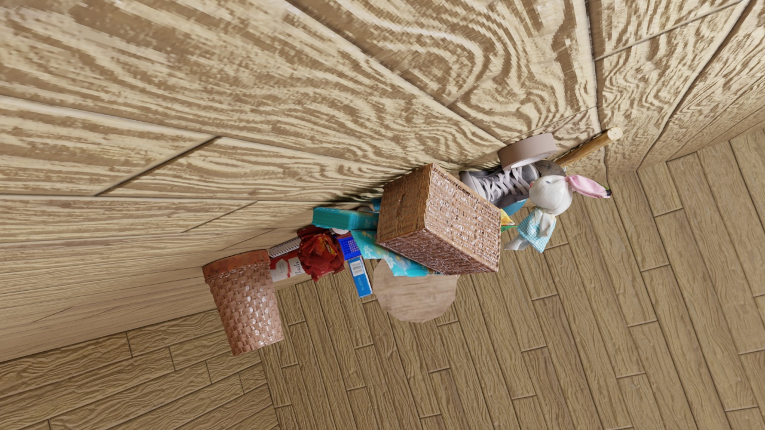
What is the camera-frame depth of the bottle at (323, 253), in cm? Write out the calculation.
Edge pixels: (307, 225), (328, 273)
True span across the line of sight ≈ 10.5 cm
Apparent span = √((328 - 307)² + (273 - 225)²) = 52 px
Focal length ≈ 550 px
Depth = focal length · true span / apparent span = 550 · 10.5 / 52 = 111.1 cm
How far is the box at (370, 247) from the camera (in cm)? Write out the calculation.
Edge pixels: (325, 207), (429, 274)
True span across the line of sight ≈ 21.3 cm
Apparent span = √((429 - 325)² + (274 - 207)²) = 124 px
Depth = focal length · true span / apparent span = 550 · 21.3 / 124 = 94.5 cm
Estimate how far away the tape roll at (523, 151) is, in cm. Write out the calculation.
Edge pixels: (499, 160), (555, 141)
True span across the line of sight ≈ 9.8 cm
Apparent span = √((555 - 499)² + (160 - 141)²) = 59 px
Depth = focal length · true span / apparent span = 550 · 9.8 / 59 = 91.4 cm
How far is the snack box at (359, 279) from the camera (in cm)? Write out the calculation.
Edge pixels: (354, 257), (367, 296)
True span across the line of sight ≈ 9.4 cm
Apparent span = √((367 - 354)² + (296 - 257)²) = 41 px
Depth = focal length · true span / apparent span = 550 · 9.4 / 41 = 126.1 cm
